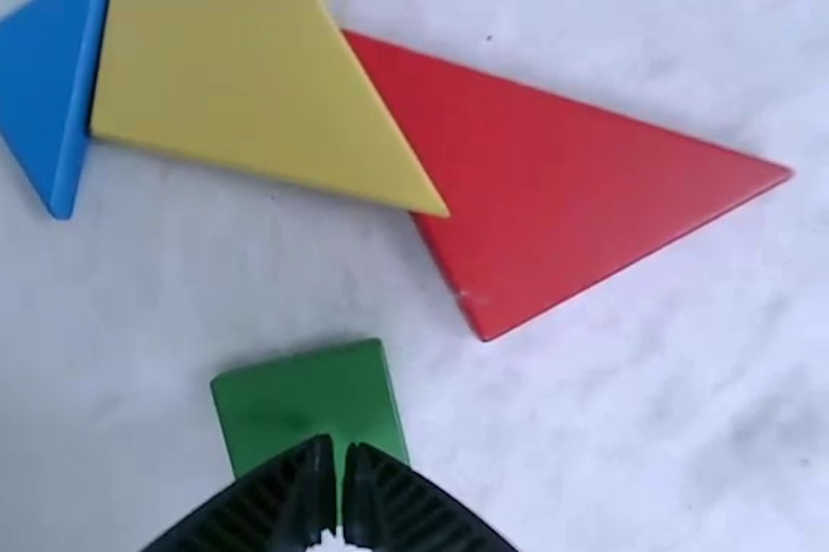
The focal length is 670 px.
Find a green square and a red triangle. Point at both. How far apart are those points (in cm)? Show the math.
Green square: pixel (308, 394), depth ≈ 13.5 cm
Red triangle: pixel (560, 185), depth ≈ 12.8 cm
Difference in the image plane ≈ 6.3 cm
Depth difference = 13.5 - 12.8 = 0.7 cm
Distance = √(difference in the image plane² + depth difference²) = √(6.3² + 0.7²) = 6.3 cm
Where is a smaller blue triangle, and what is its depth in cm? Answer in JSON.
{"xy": [24, 76], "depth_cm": 12.2}
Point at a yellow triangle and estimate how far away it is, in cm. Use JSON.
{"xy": [248, 97], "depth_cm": 12.2}
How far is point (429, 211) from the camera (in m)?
0.127
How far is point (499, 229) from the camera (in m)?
0.129
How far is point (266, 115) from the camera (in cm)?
12.2
